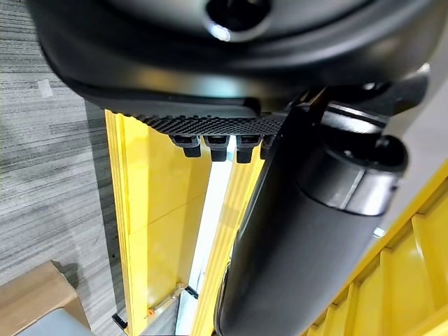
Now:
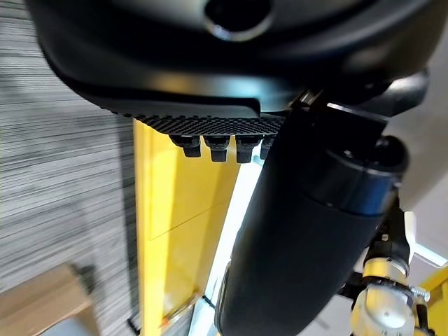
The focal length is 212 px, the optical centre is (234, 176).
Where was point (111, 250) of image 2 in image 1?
[92, 248]
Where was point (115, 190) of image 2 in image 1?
[91, 191]
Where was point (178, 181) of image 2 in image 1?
[150, 178]
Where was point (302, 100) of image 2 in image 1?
on the gripper
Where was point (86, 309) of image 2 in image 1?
[72, 300]
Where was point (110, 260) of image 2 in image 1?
[92, 257]
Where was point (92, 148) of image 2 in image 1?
[65, 153]
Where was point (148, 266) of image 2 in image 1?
[129, 258]
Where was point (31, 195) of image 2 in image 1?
[12, 199]
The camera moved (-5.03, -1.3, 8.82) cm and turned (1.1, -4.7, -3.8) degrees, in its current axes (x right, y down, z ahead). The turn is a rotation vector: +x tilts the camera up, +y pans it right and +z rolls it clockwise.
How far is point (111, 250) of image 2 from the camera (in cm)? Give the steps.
Same point in image 1: (92, 248)
Lens distortion: small
With the camera's turn undone = (92, 248) rotated by (-1.1, 4.7, 3.8) degrees = (111, 240)
Parallax in y = 240 - 250 = -10 px
Pixels from centre = 240 - 176 = 64 px
Depth = (focal length × move down - pixels from centre × move ahead) / parallax = (212 × (-1.3) - 64 × 8.82) / (-10) = (-275.6 - 564.48) / (-10) = -840.08 / (-10) = 84.0 cm
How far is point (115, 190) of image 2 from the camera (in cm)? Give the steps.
Same point in image 1: (91, 191)
Lens distortion: small
With the camera's turn undone = (91, 191) rotated by (-1.1, 4.7, 3.8) degrees = (114, 186)
Parallax in y = 186 - 190 = -4 px, too small to triangulate
Depth by eye ≈ 70.4 cm
